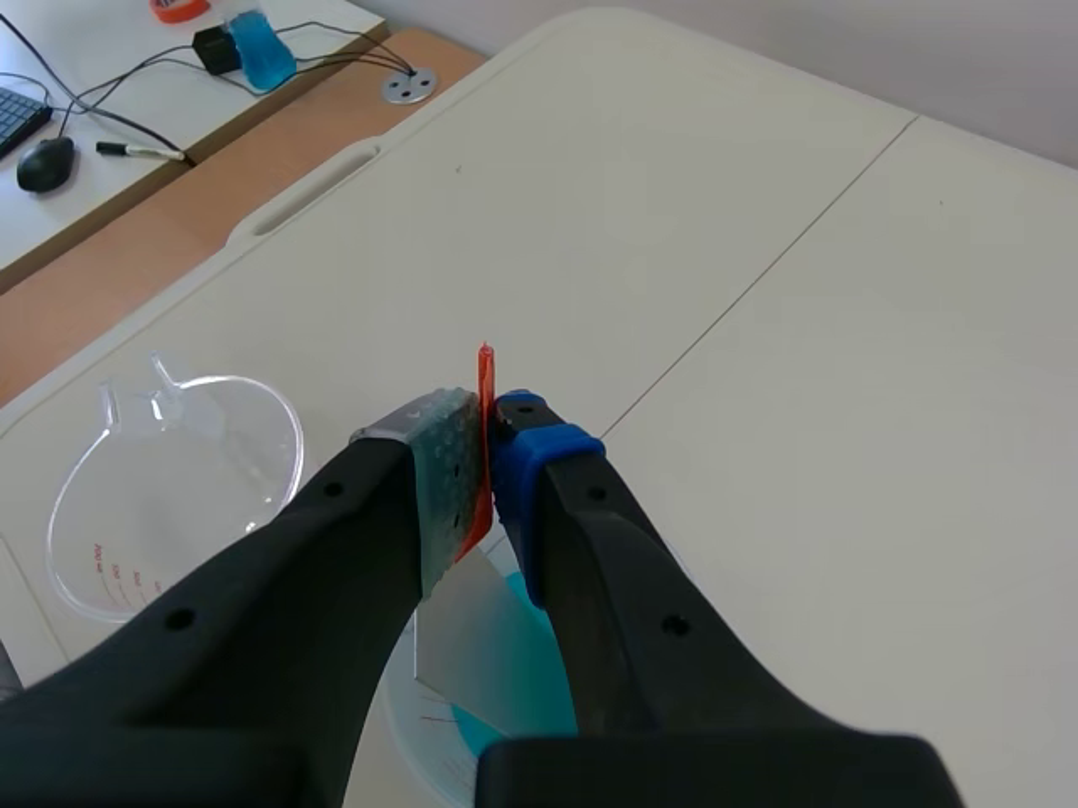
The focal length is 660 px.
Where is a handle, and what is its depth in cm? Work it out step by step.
Location: (263, 219)
Endpoints: (229, 244), (378, 141)
Span in the image = sqrt((378 - 229)**2 + (244 - 141)**2) = 181 px
Physical span ~ 12.6 cm
Distance from the camera = focal length * physical span / span in the image = 660 * 12.6 / 181 = 45.9 cm
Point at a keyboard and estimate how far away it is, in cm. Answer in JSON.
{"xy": [27, 122], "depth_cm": 89.4}
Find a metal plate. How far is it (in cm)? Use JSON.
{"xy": [401, 88], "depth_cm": 85.9}
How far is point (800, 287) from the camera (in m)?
0.344
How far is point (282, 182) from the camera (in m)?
0.794
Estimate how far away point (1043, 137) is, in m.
0.477
